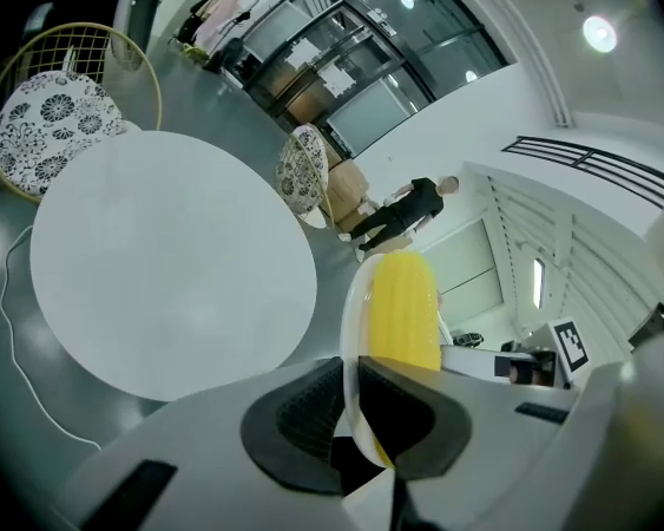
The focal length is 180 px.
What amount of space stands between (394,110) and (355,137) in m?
0.847

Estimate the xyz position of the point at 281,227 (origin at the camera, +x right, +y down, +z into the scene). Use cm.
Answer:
(-12.1, -9.2, 41.8)

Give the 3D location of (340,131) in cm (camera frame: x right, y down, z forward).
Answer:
(11.2, -242.4, 280.5)

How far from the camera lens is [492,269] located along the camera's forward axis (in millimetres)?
3573

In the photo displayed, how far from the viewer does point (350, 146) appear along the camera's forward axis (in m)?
2.913

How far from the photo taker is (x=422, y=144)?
8.172ft

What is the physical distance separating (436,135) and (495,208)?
1946 millimetres

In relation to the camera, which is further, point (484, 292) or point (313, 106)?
point (484, 292)

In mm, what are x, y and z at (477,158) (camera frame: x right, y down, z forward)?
(2492, -1913, 2287)

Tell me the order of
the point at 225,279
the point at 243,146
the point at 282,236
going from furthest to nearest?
the point at 243,146
the point at 282,236
the point at 225,279

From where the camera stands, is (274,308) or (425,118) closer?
(274,308)

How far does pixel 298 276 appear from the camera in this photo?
37.4cm

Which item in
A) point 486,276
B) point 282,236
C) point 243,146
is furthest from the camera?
point 486,276

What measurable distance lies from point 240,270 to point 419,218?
2.218 m

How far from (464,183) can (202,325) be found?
397.9 cm

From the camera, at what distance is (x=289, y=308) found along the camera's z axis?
31.1 centimetres

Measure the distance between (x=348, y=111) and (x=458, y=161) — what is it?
2.137 metres

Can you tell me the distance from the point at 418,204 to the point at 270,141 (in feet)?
7.383

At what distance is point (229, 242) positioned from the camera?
293mm

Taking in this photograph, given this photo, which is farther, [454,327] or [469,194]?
[454,327]

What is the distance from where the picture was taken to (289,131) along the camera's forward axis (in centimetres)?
287.6

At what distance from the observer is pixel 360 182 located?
8.136ft

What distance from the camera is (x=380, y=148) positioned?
267.2 centimetres
